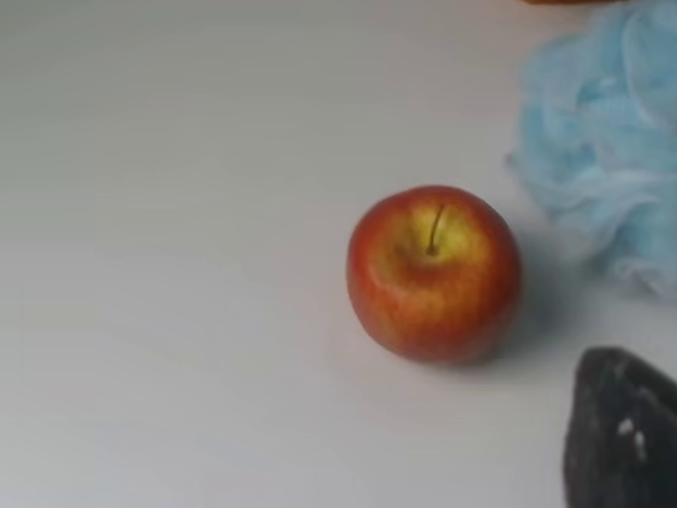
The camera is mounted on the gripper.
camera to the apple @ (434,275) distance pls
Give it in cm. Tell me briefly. In this image, the depth of the apple @ (434,275) is roughly 42.6 centimetres.
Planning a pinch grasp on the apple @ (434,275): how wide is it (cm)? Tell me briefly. A gripper closing on the apple @ (434,275) needs an opening of about 7.4 centimetres.
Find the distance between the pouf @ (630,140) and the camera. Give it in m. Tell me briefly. The camera sees the pouf @ (630,140) at a depth of 0.427 metres.
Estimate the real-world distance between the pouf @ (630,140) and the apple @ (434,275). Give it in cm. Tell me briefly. Between the pouf @ (630,140) and the apple @ (434,275), the distance is 10.2 centimetres.
